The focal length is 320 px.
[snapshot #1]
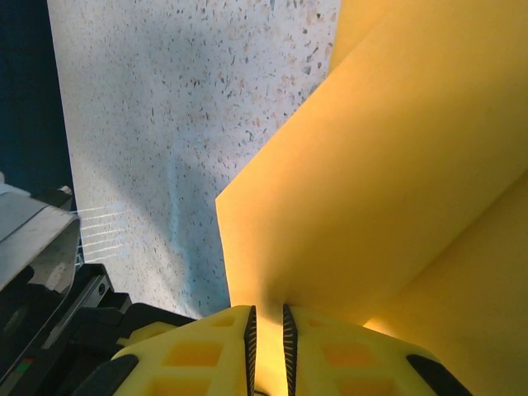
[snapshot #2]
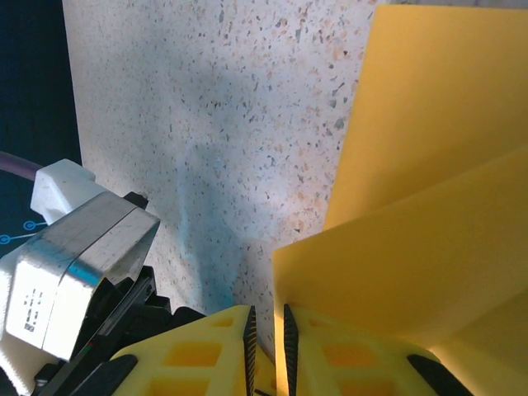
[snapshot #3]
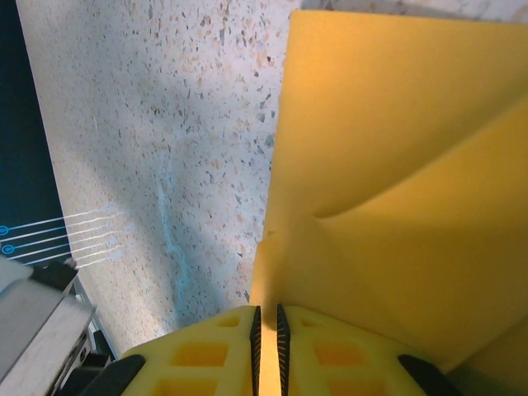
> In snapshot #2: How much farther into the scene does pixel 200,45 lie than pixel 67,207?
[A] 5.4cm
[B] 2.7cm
A
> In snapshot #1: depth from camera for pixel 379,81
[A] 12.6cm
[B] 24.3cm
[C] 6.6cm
C
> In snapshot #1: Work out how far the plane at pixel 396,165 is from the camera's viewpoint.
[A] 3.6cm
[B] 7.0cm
B
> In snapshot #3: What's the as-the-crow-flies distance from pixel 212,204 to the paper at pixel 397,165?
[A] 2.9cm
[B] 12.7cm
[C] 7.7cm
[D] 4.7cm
C
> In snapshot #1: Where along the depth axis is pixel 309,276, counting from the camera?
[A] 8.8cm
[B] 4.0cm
A
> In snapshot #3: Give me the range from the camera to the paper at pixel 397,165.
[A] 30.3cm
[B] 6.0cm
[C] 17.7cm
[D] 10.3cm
B
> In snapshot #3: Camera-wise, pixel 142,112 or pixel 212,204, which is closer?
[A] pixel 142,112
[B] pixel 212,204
B
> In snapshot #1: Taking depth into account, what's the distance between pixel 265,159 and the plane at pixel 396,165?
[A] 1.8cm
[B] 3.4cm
B
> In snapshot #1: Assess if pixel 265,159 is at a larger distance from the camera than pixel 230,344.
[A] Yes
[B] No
A
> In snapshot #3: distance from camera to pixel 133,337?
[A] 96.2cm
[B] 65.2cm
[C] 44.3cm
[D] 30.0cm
D
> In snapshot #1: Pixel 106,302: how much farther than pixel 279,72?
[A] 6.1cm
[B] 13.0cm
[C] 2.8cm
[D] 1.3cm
A
